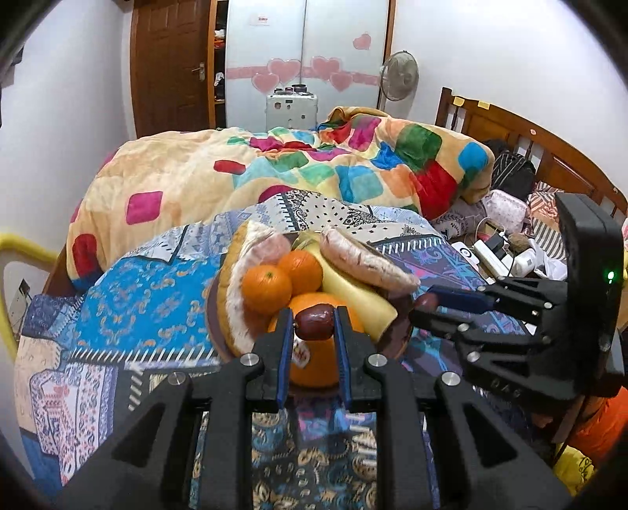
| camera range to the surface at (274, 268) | 16.1 centimeters |
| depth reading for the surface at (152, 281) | 23.4 centimeters |
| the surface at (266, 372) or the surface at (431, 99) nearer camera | the surface at (266, 372) |
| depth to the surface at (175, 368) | 16.8 centimeters |
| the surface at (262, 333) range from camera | 16.3 centimeters |
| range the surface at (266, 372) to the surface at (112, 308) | 25.2 centimeters |
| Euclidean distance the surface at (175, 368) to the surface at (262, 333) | 9.5 centimeters |
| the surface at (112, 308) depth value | 20.0 centimeters |
